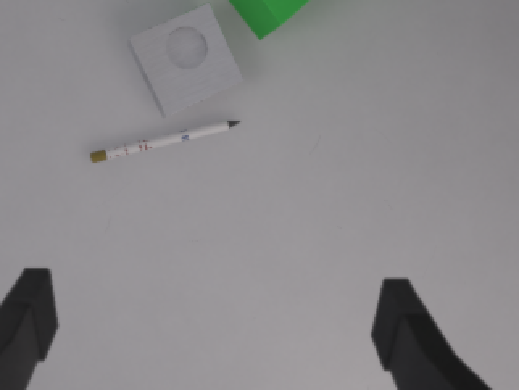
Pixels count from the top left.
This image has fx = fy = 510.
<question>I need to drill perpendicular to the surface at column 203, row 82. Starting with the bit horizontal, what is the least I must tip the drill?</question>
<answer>approx. 90°</answer>
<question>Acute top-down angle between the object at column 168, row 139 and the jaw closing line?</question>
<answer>approx. 16°</answer>
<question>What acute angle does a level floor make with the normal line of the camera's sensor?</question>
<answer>approx. 73°</answer>
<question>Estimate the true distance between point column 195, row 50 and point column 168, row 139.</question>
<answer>approx. 7 centimetres</answer>
